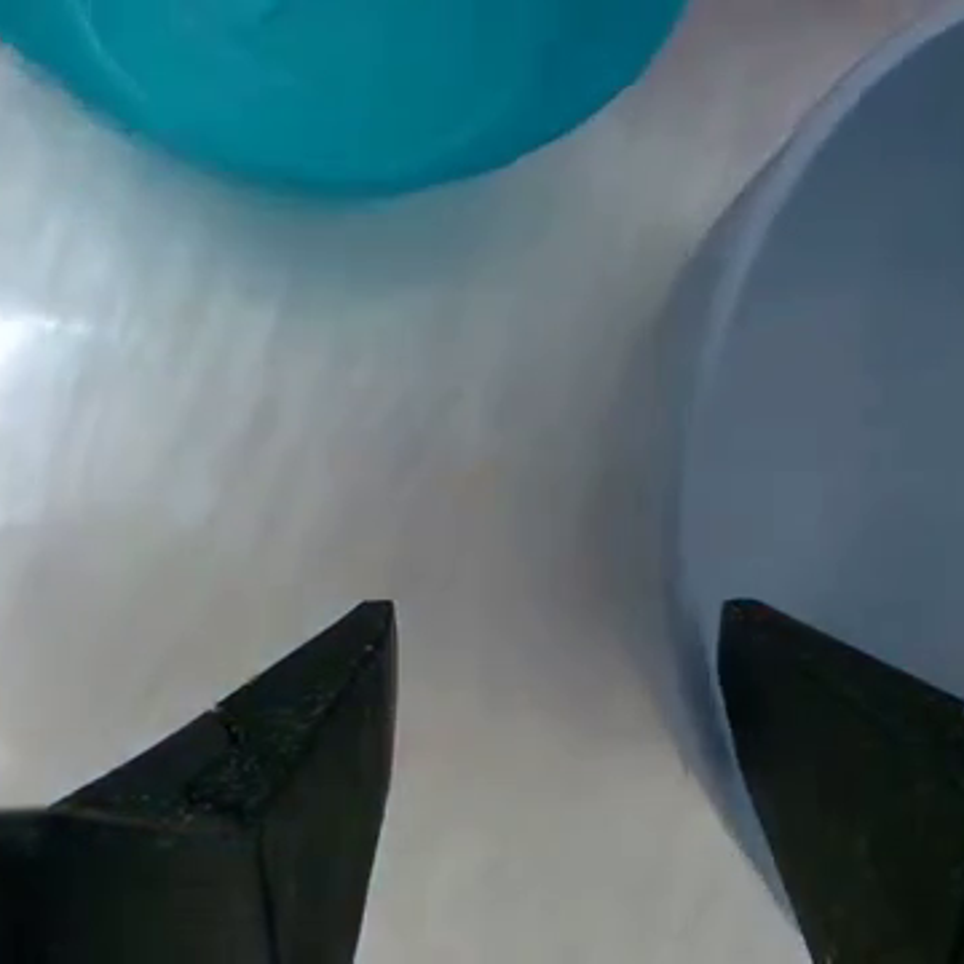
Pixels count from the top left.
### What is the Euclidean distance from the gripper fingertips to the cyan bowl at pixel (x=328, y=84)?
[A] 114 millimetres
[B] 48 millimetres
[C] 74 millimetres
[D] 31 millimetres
A

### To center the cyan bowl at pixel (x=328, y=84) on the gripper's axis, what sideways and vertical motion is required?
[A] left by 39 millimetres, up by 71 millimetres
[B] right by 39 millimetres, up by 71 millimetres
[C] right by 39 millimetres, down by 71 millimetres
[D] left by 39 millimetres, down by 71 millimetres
A

